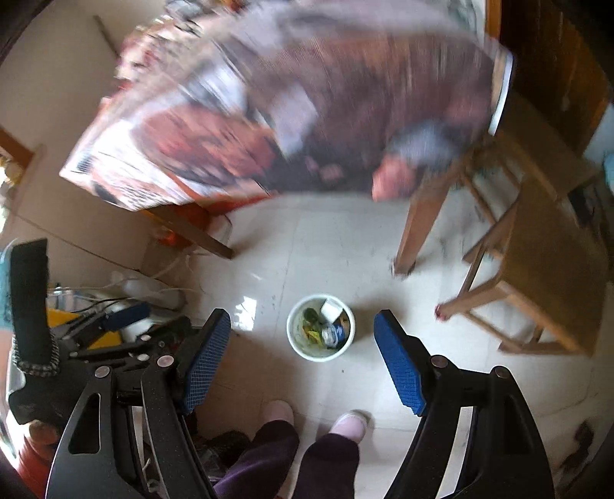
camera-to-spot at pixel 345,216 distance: 87 cm
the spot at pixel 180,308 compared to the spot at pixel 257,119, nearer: the spot at pixel 257,119
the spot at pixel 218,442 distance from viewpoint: 62 cm
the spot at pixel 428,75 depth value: 11 cm
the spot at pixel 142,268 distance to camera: 98 cm
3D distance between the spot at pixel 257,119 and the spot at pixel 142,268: 110 cm
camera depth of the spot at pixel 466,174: 63 cm
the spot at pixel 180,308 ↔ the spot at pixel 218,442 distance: 59 cm
